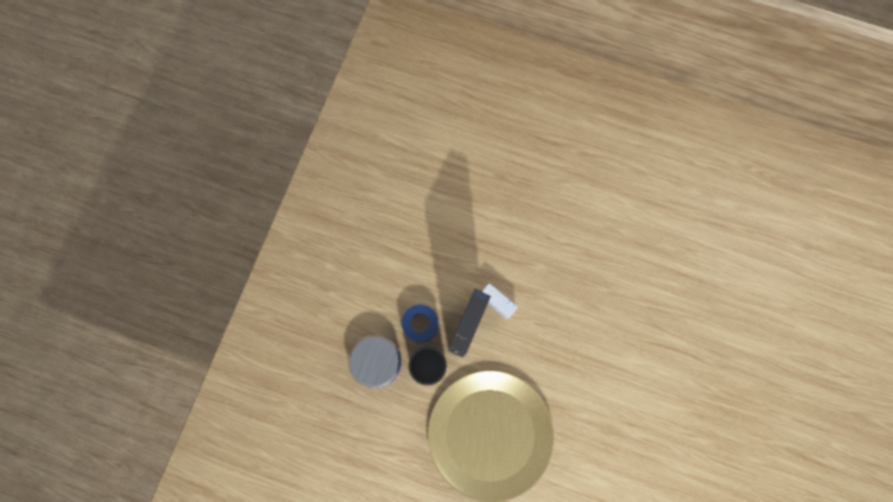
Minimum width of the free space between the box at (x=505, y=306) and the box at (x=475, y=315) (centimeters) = 1 centimetre
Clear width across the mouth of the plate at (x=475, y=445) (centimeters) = 20 centimetres
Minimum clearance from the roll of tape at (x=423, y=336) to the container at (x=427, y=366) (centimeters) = 1 centimetre
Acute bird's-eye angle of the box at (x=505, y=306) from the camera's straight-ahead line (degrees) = 52°
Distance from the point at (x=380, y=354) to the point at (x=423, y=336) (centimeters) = 8 centimetres
